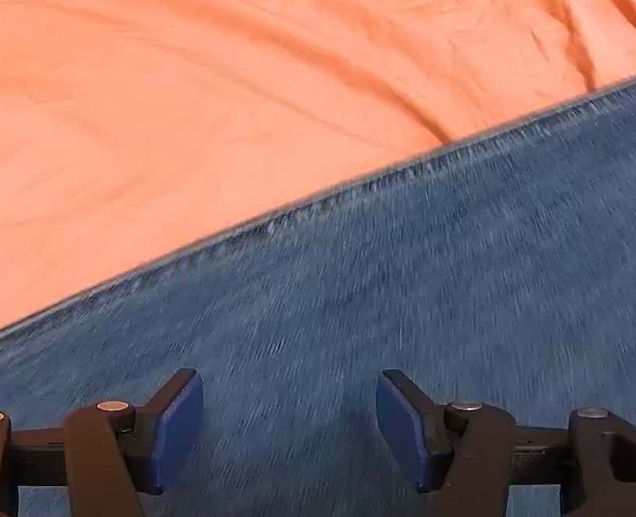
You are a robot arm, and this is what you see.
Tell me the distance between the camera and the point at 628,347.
0.191 metres.
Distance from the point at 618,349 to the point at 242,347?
0.138 metres.
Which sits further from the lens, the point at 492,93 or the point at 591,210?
The point at 492,93.
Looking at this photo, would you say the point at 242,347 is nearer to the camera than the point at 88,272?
Yes.
